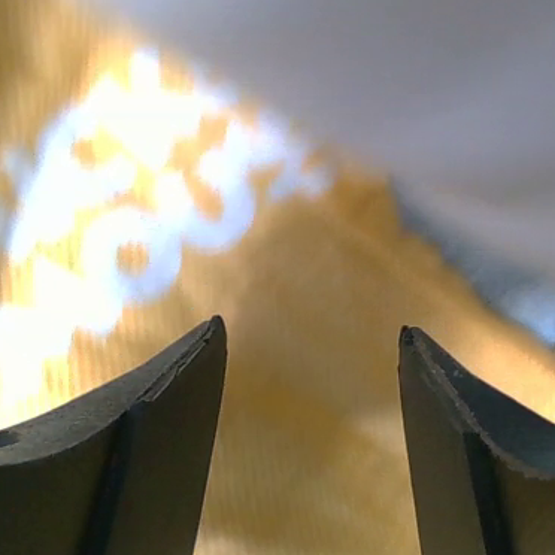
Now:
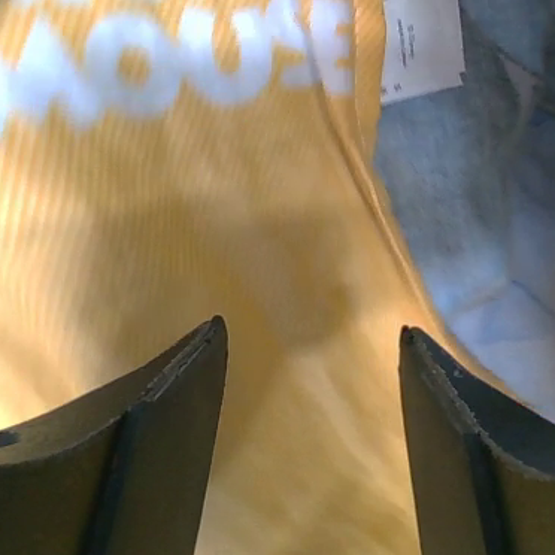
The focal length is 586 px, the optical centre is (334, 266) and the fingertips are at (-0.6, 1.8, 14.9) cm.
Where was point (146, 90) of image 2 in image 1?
[150, 270]
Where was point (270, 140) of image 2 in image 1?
[287, 256]
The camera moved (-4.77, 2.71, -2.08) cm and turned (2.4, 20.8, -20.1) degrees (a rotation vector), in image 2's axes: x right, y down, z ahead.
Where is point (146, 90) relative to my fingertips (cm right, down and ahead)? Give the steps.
Match in image 1: (150, 270)
Lens distortion: small
Without the rotation = (150, 270) rotated by (-2.4, -20.8, 20.1) degrees = (-114, 178)
Parallax in x = -114 - 146 = -260 px
Pixels from centre = -114 - 334 = -448 px
Depth = (focal length · move right - pixels from centre · move ahead) / parallax = (586 · (-4.77) - (-448) · (-2.08)) / (-260) = (-2795.22 - 931.84) / (-260) = -3727.06 / (-260) = 14.3 cm
Right of the camera = (x - centre x) · depth / focal length = (146 - 334) · 14.3 / 586 = -4.6 cm
Down from the camera = (y - centre y) · depth / focal length = (90 - 266) · 14.3 / 586 = -4.3 cm
Offset = (right, down, depth) - fingertips = (-4.6, -4.3, 14.3) - (-0.6, 1.8, 14.9) = (-4.0, -6.1, -0.6) cm
Between the fingers? no
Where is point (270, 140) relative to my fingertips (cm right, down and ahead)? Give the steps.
Match in image 1: (287, 256)
Lens distortion: small
Without the rotation = (287, 256) rotated by (-2.4, -20.8, 20.1) degrees = (64, 224)
Parallax in x = 64 - 270 = -206 px
Pixels from centre = 64 - 334 = -270 px
Depth = (focal length · move right - pixels from centre · move ahead) / parallax = (586 · (-4.77) - (-270) · (-2.08)) / (-206) = (-2795.22 - 561.6) / (-206) = -3356.82 / (-206) = 16.3 cm
Right of the camera = (x - centre x) · depth / focal length = (270 - 334) · 16.3 / 586 = -1.8 cm
Down from the camera = (y - centre y) · depth / focal length = (140 - 266) · 16.3 / 586 = -3.5 cm
Offset = (right, down, depth) - fingertips = (-1.8, -3.5, 16.3) - (-0.6, 1.8, 14.9) = (-1.2, -5.3, 1.4) cm
Between the fingers? no
